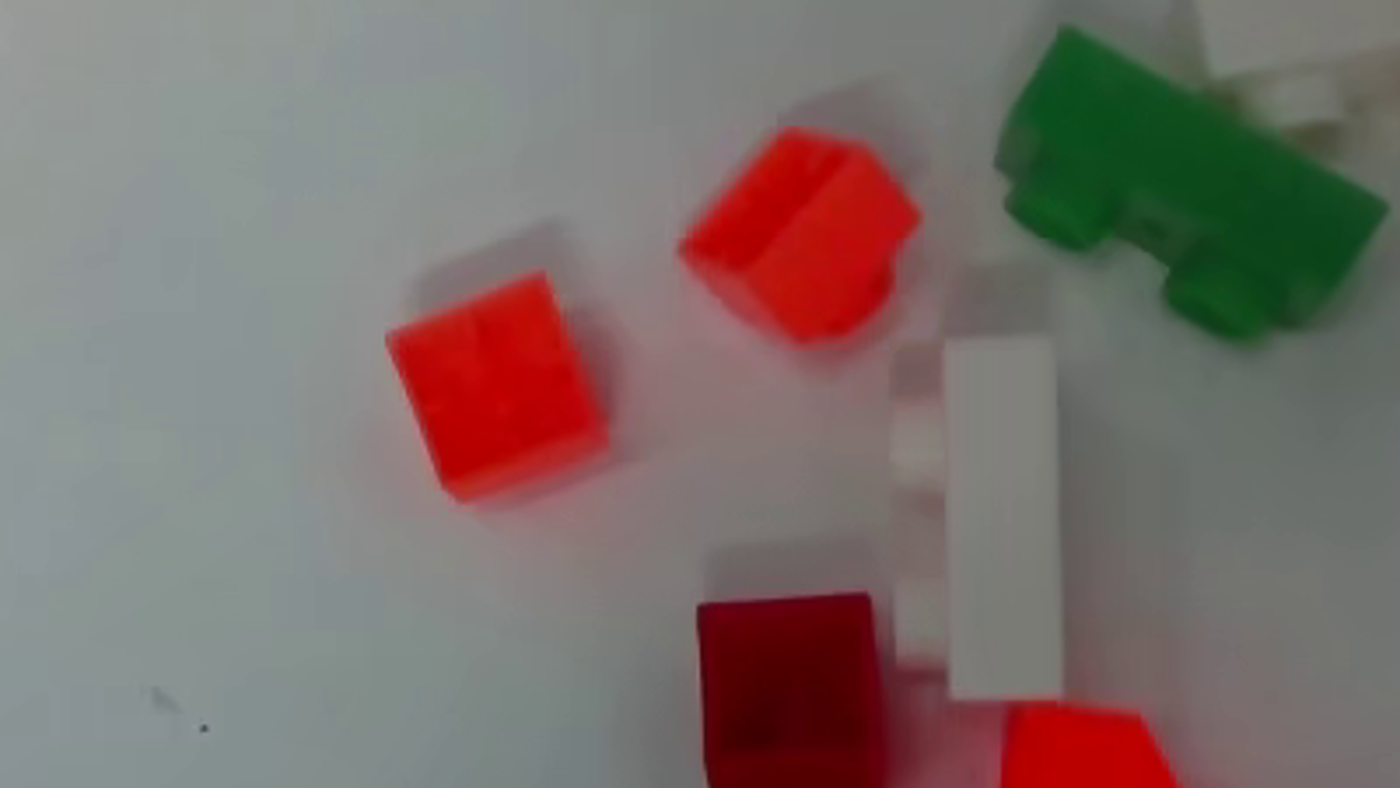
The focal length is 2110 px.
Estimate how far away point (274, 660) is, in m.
0.201
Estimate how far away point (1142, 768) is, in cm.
18.0
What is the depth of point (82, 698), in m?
0.202
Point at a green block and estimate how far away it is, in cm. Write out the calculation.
Pixel: (1114, 155)
Endpoints: (1017, 107), (1335, 286)
Span in pixels = √((1335 − 1017)² + (286 − 107)²) = 365 px
Physical span ≈ 3.1 cm
Distance from the camera = focal length × physical span ÷ span in pixels = 2110 × 3.1 ÷ 365 = 17.9 cm
